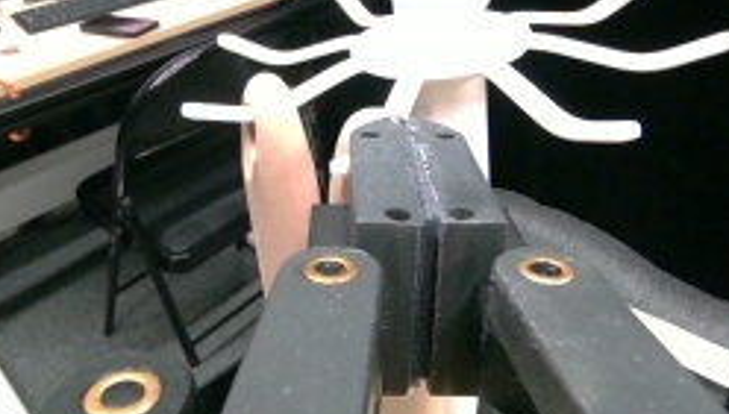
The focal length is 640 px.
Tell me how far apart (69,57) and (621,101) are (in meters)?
1.08

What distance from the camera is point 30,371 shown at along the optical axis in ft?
4.97

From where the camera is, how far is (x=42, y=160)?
161.3 centimetres

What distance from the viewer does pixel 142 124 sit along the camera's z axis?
3.340ft

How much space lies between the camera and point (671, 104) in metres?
1.24

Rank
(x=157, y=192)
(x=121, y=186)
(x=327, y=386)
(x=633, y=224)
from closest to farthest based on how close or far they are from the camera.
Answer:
1. (x=327, y=386)
2. (x=121, y=186)
3. (x=157, y=192)
4. (x=633, y=224)

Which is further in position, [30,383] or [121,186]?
[30,383]

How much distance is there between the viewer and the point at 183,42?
1179mm

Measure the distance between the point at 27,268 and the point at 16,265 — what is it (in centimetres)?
4.4

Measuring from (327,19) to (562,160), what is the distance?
63.4 centimetres

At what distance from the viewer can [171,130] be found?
1.10m

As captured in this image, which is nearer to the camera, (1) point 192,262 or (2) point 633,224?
(1) point 192,262

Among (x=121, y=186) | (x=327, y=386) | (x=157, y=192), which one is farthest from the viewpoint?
(x=157, y=192)

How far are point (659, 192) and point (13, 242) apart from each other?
1836 millimetres

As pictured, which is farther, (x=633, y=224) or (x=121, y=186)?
(x=633, y=224)

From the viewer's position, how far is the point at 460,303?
88 mm

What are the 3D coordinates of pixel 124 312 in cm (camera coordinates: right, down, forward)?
(-62.2, 27.4, 166.5)

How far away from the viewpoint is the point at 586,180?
57.98 inches

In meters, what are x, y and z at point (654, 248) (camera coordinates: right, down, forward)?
(0.643, 0.090, 1.427)

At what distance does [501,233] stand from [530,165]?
1543mm

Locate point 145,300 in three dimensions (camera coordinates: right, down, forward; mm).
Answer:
(-579, 247, 1695)

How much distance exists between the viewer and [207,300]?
169.0 centimetres

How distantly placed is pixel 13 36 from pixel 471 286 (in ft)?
4.63
